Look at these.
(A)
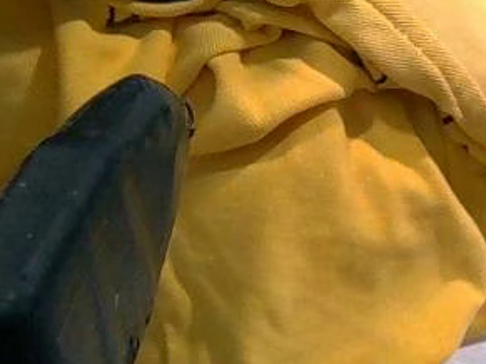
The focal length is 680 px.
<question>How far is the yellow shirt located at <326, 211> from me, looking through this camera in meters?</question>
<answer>0.215 m</answer>
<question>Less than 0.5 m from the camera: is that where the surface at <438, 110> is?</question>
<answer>yes</answer>
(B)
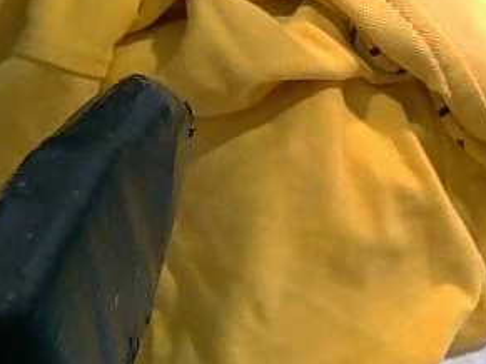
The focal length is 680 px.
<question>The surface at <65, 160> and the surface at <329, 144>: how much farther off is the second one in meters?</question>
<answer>0.140 m</answer>
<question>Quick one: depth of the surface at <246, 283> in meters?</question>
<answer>0.217 m</answer>
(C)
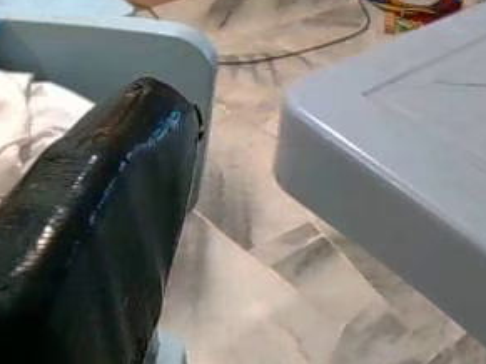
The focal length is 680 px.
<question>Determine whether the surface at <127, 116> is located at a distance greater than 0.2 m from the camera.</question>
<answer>no</answer>
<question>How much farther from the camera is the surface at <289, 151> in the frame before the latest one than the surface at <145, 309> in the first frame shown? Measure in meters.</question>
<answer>0.120 m</answer>
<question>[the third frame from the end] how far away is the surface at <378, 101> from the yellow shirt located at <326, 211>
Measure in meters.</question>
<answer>0.042 m</answer>
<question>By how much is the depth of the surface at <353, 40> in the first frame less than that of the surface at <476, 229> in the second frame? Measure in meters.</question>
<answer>0.039 m</answer>
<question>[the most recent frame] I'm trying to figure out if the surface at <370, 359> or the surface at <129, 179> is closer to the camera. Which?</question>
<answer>the surface at <129, 179></answer>
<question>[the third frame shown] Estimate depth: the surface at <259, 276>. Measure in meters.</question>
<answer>1.194 m</answer>
